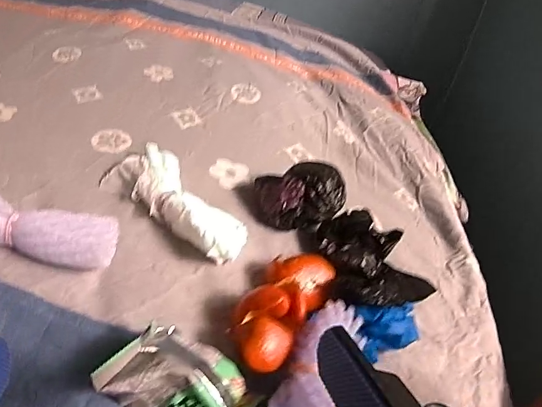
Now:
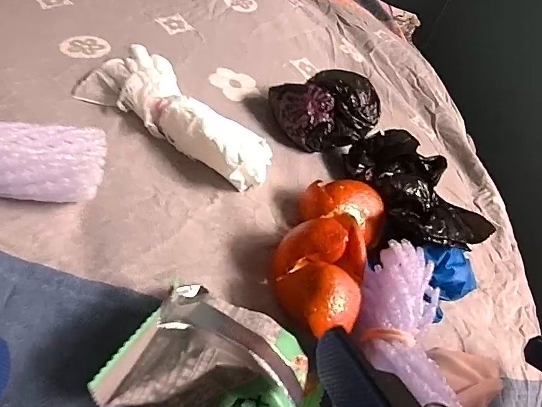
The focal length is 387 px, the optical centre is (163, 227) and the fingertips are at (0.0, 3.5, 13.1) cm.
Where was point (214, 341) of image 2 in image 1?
[170, 358]
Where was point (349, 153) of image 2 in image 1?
[318, 230]
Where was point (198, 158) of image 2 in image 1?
[187, 239]
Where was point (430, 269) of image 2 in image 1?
[357, 324]
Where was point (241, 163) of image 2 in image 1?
[215, 245]
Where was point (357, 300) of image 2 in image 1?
[285, 343]
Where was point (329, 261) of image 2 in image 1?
[272, 315]
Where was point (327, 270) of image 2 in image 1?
[261, 321]
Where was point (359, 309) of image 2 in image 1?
[288, 349]
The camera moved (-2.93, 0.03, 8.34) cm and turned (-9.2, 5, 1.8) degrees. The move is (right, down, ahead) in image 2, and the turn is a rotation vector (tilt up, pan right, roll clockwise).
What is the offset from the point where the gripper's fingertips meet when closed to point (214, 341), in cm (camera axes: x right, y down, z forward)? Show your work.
Same point in image 1: (170, 358)
Lens distortion: small
Corrected for the turn = (170, 358) rotated by (9.2, -5, -1.8) degrees = (140, 292)
Disparity in x = 140 - 214 = -74 px
Pixels from centre = 140 - 163 = -23 px
Depth = (focal length * move right - pixels from centre * move ahead) / disparity = (387 * (-2.93) - (-23) * 8.34) / (-74) = (-1133.91 - (-191.82)) / (-74) = -942.09 / (-74) = 12.7 cm
Right of the camera: about 1.7 cm
Down from the camera: about 3.9 cm
From the fingertips = (right, down, depth) - fingertips = (1.7, 3.9, 12.7) - (0.0, 3.5, 13.1) = (1.7, 0.4, -0.4) cm
Between the fingers? yes
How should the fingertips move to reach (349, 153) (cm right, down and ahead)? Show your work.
Same point in image 1: (318, 230)
Lens distortion: too large to triangulate
Depth by eye: about 27.0 cm
Right of the camera: about 14.3 cm
Down from the camera: about -5.7 cm
From the fingertips = (right, down, depth) - fingertips = (14.3, -5.7, 27.0) - (0.0, 3.5, 13.1) = (14.3, -9.2, 13.9) cm
Between the fingers? no
